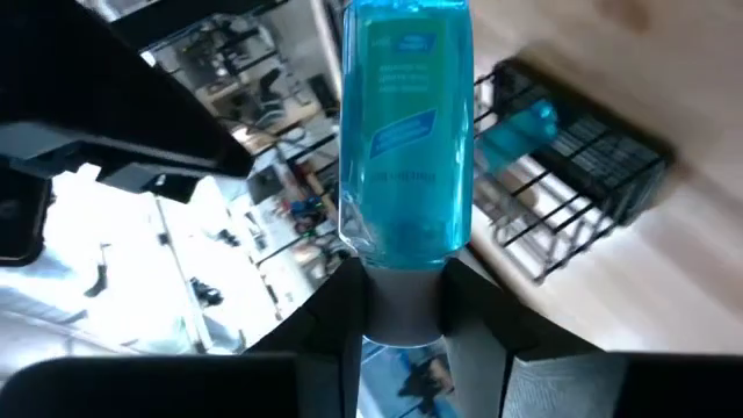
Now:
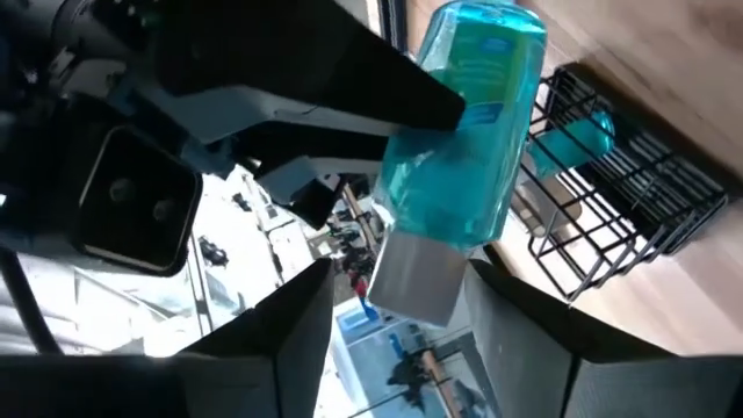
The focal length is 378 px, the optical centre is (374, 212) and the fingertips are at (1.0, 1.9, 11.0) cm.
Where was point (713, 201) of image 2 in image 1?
[651, 169]
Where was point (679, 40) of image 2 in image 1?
[593, 27]
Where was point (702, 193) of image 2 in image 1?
[642, 162]
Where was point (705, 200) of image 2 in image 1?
[644, 169]
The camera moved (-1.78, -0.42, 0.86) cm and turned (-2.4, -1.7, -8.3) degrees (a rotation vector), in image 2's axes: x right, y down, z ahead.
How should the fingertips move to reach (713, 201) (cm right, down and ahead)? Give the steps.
Match in image 1: (651, 169)
Lens distortion: small
Without the rotation = (651, 169) rotated by (2.4, 1.7, 8.3) degrees = (674, 194)
Disparity in x = 674 − 713 = -39 px
Pixels from centre = 674 − 374 = 300 px
Depth = (focal length × move right − pixels from centre × move ahead) / disparity = (378 × (-1.78) − 300 × 0.86) / (-39) = (-672.84 − 258) / (-39) = -930.84 / (-39) = 23.9 cm
Right of the camera ≈ 21.8 cm
Down from the camera ≈ -0.7 cm
From the fingertips = (right, down, depth) − fingertips = (21.8, -0.7, 23.9) − (1.0, 1.9, 11.0) = (20.8, -2.6, 12.9) cm
Between the fingers? no
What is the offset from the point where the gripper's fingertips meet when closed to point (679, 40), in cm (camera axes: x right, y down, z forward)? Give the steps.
Match in image 1: (593, 27)
Lens distortion: small
Without the rotation = (593, 27) rotated by (2.4, 1.7, 8.3) degrees = (640, 39)
Disparity in x = 640 − 679 = -39 px
Pixels from centre = 640 − 374 = 266 px
Depth = (focal length × move right − pixels from centre × move ahead) / disparity = (378 × (-1.78) − 266 × 0.86) / (-39) = (-672.84 − 228.76) / (-39) = -901.6 / (-39) = 23.1 cm
Right of the camera ≈ 19.0 cm
Down from the camera ≈ -10.7 cm
From the fingertips = (right, down, depth) − fingertips = (19.0, -10.7, 23.1) − (1.0, 1.9, 11.0) = (18.0, -12.6, 12.1) cm
Between the fingers? no
